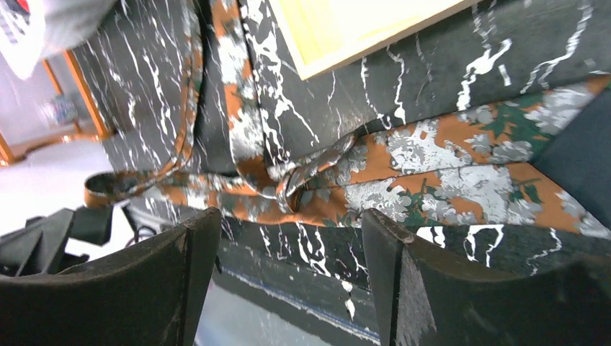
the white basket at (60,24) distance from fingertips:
14.1 inches.
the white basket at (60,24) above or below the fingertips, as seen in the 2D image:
Above.
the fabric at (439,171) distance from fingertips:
4.4 inches.
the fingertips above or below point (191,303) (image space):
Above.
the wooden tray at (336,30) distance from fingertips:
5.1 inches.
